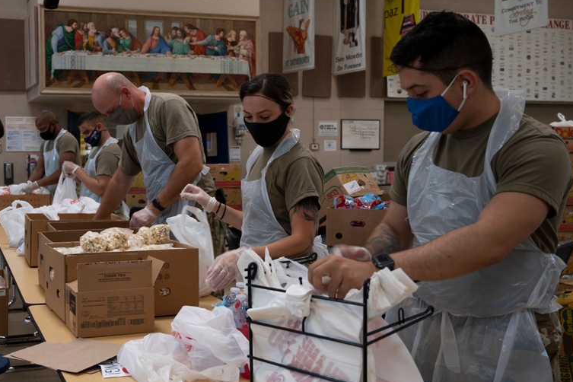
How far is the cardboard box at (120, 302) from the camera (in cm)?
208.2
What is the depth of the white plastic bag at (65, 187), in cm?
544.1
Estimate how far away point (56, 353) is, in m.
1.865
